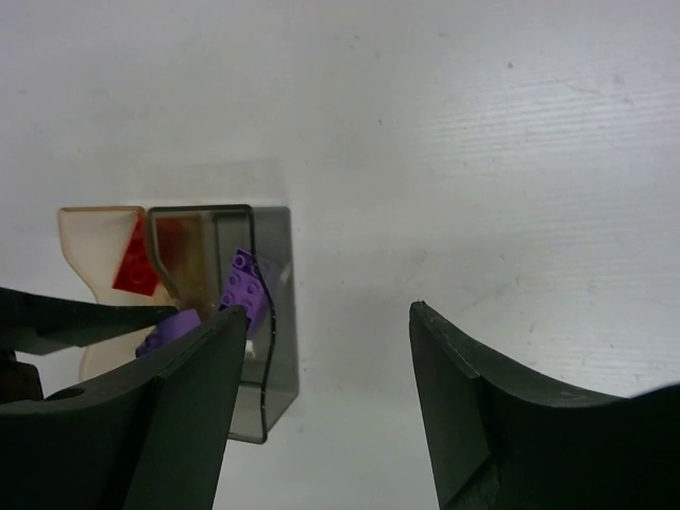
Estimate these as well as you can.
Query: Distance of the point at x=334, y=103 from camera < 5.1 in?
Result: no
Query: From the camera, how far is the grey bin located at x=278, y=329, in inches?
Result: around 13.1 in
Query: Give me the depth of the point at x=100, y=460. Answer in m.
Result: around 0.060 m
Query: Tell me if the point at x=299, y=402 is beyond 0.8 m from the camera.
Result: no
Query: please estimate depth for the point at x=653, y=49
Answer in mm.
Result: around 233 mm
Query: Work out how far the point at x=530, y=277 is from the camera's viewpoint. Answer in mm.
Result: around 271 mm
